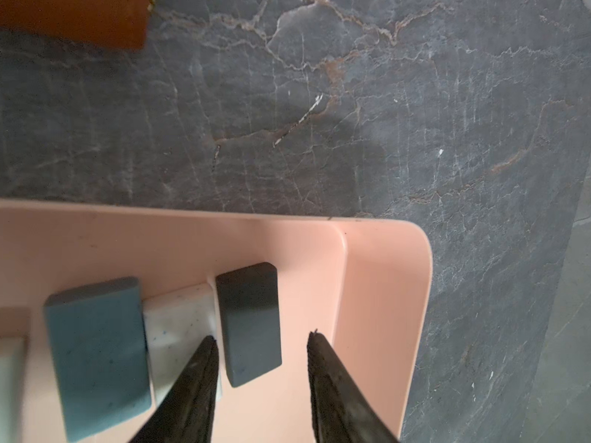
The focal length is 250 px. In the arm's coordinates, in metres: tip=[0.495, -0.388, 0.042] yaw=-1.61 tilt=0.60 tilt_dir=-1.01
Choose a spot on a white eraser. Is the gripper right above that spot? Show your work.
White eraser: at (177, 325)
Going straight down, the gripper lands at: (257, 344)
Gap right in the image ≈ -0.030 m
Gap up in the image ≈ 0.017 m
Image right, in the arm's axes = (cos(yaw), sin(yaw)) = (cos(-1.61), sin(-1.61)) = (-0.039, -0.999)
Image up, in the arm's axes = (-sin(yaw), cos(yaw)) = (0.999, -0.039)
Move = gap right · image right + gap up · image up = -0.030 · (-0.039, -0.999) + 0.017 · (0.999, -0.039) = (0.018, 0.029) m
Target = tip + move = (0.495, -0.388) + (0.018, 0.029) = (0.513, -0.359) m
Distance to move = √(0.018² + 0.029²) = 0.034 m
Lined up (within 0.02 m)? 0.034 ≥ 0.02, so no
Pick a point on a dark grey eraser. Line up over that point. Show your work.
Dark grey eraser: at (249, 323)
Going straight down, the gripper lands at: (257, 344)
Gap right in the image ≈ -0.004 m
Gap up in the image ≈ 0.010 m
Image right, in the arm's axes = (cos(yaw), sin(yaw)) = (cos(-1.61), sin(-1.61)) = (-0.039, -0.999)
Image up, in the arm's axes = (-sin(yaw), cos(yaw)) = (0.999, -0.039)
Move = gap right · image right + gap up · image up = -0.004 · (-0.039, -0.999) + 0.010 · (0.999, -0.039) = (0.010, 0.004) m
Target = tip + move = (0.495, -0.388) + (0.010, 0.004) = (0.505, -0.384) m
Distance to move = √(0.010² + 0.004²) = 0.011 m
Already lined up (within 0.02 m)? 0.011 < 0.02, so yes
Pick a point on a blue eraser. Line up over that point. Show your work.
Blue eraser: at (99, 356)
Going straight down, the gripper lands at: (257, 344)
Gap right in the image ≈ -0.053 m
Gap up in the image ≈ 0.014 m (measured parallel to the ground, though from here the point appears below the landing spot)
Image right, in the arm's axes = (cos(yaw), sin(yaw)) = (cos(-1.61), sin(-1.61)) = (-0.039, -0.999)
Image up, in the arm's axes = (-sin(yaw), cos(yaw)) = (0.999, -0.039)
Move = gap right · image right + gap up · image up = -0.053 · (-0.039, -0.999) + 0.014 · (0.999, -0.039) = (0.016, 0.052) m
Target = tip + move = (0.495, -0.388) + (0.016, 0.052) = (0.511, -0.336) m
Distance to move = √(0.016² + 0.052²) = 0.054 m
Already lined up (within 0.02 m)? 0.054 ≥ 0.02, so no
